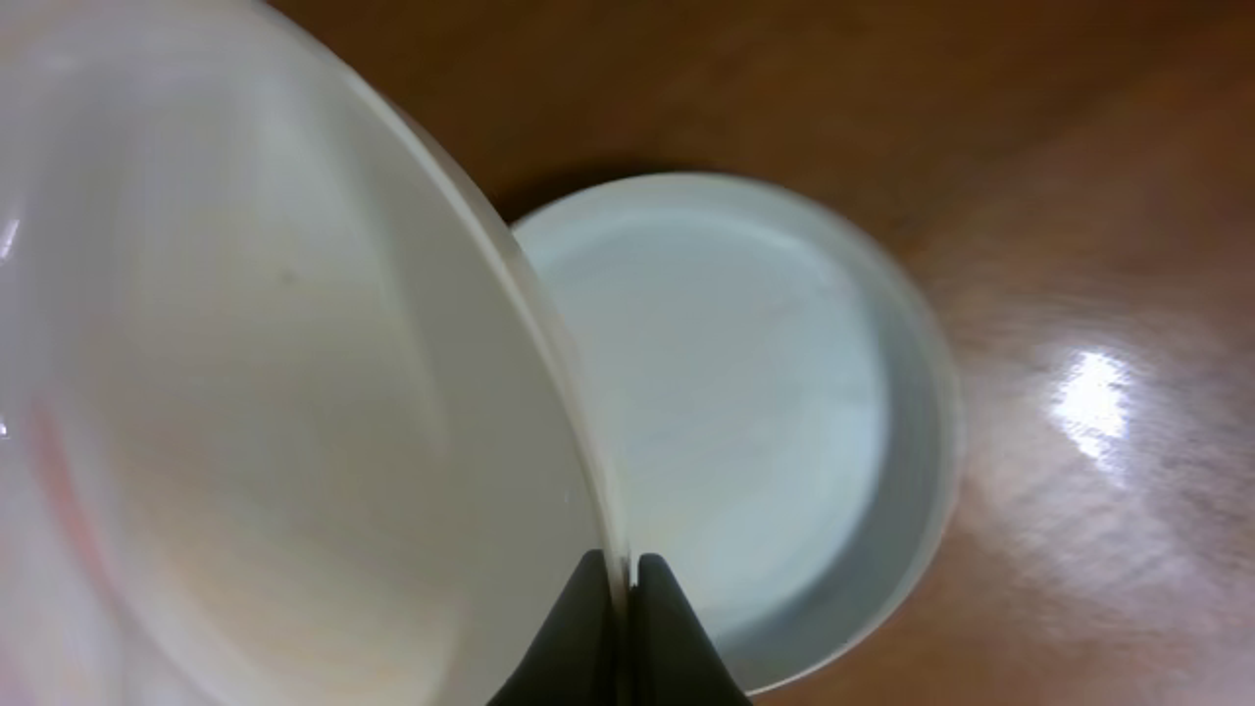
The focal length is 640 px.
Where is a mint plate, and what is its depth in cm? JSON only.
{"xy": [787, 393], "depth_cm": 23.0}
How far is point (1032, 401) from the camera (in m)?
0.228
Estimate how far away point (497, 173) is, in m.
0.224
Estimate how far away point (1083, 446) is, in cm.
23.0
